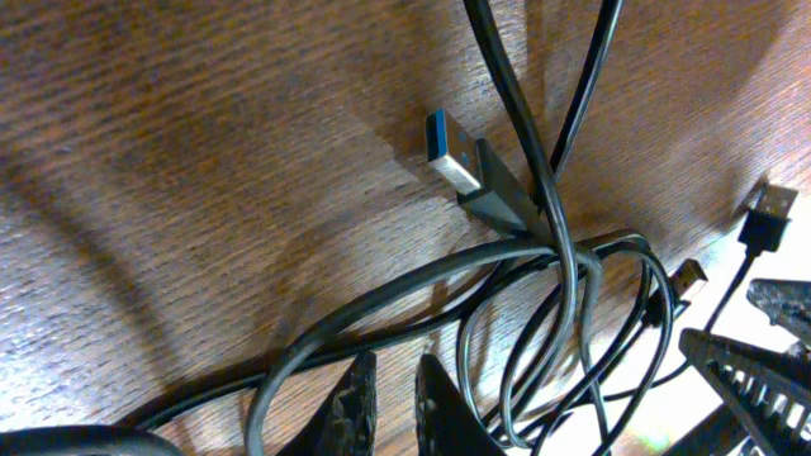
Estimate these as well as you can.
Determine the left-right offset of the plug near x=767, y=217 from the fingertips. [cm] Positive means right.
Answer:
16.2
how far forward must the claw go to be level with the plug near x=767, y=217
[cm]
Answer:
9.6
